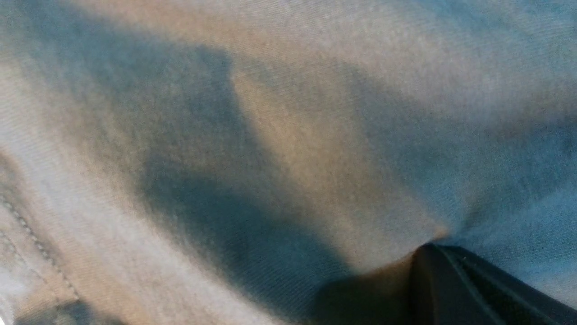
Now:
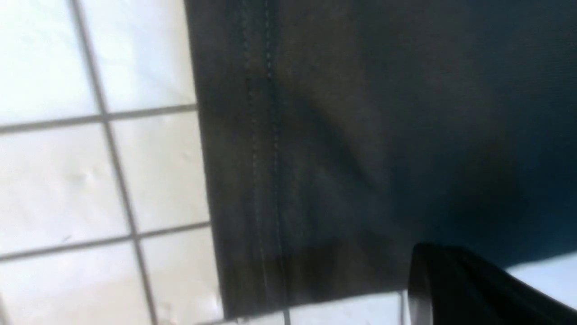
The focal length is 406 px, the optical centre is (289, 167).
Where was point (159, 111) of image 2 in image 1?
out of view
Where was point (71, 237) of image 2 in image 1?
out of view
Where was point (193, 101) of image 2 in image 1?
out of view
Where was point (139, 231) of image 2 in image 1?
out of view
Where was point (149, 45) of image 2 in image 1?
out of view
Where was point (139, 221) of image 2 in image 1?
out of view
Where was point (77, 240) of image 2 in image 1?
out of view
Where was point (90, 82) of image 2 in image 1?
out of view
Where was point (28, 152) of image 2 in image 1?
out of view
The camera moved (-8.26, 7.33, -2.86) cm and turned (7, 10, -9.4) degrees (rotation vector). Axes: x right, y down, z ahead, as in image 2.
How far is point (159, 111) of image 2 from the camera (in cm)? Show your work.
In image 1: out of view, so can't triangulate
Depth ≈ 12.6 cm
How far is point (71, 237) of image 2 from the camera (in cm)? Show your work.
In image 1: out of view, so can't triangulate
Depth ≈ 13.4 cm
